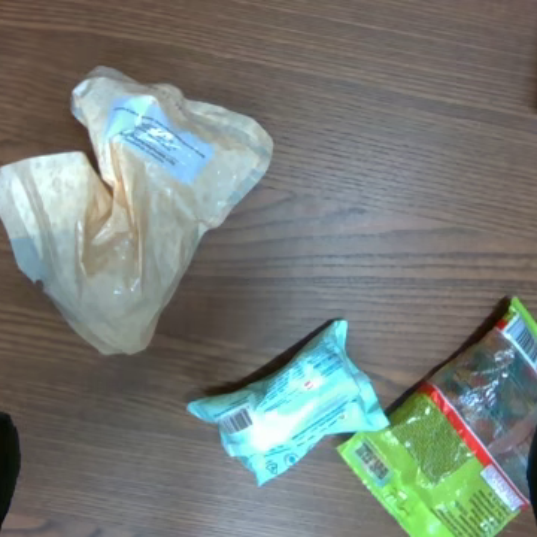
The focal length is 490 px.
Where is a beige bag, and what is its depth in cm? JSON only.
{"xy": [105, 231], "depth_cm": 30.4}
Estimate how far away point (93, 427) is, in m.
0.374
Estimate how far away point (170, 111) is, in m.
0.315
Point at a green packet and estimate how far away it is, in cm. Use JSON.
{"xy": [439, 464], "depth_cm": 36.7}
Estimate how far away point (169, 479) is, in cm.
38.0
